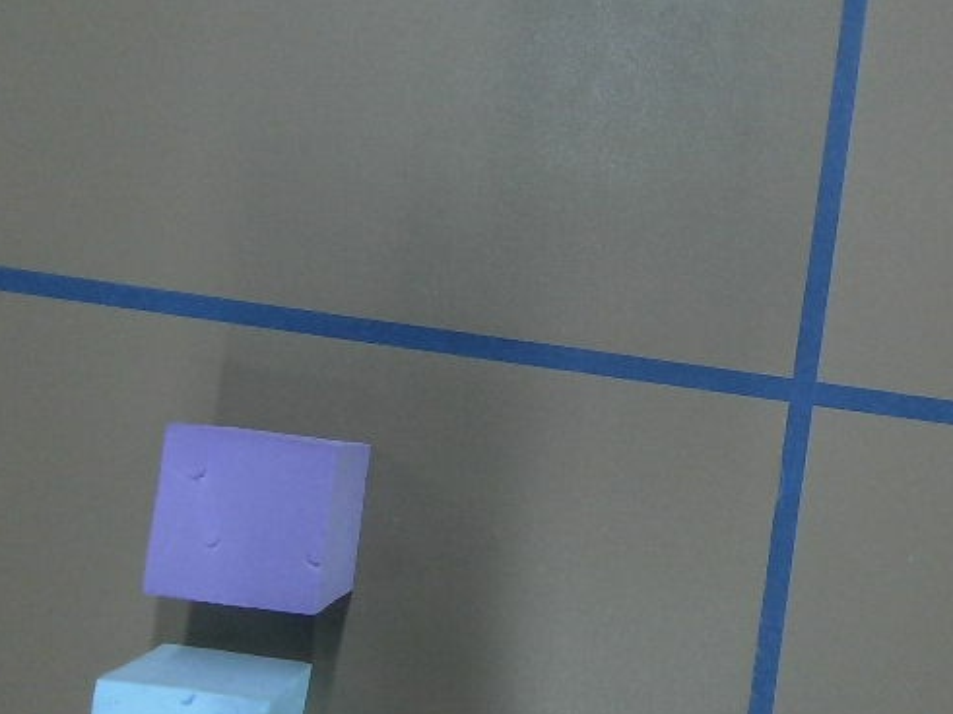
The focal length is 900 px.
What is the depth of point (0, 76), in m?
0.382
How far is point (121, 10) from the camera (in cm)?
38.3
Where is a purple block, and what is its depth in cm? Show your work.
Position in the image: (259, 511)
Edge pixels: (245, 606), (268, 433)
Size in the image = sqrt((268 - 245)^2 + (606 - 433)^2) = 175 px
True size: about 6.1 cm
Depth = focal length * true size / size in the image = 900 * 6.1 / 175 = 31.4 cm
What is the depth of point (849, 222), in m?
0.378
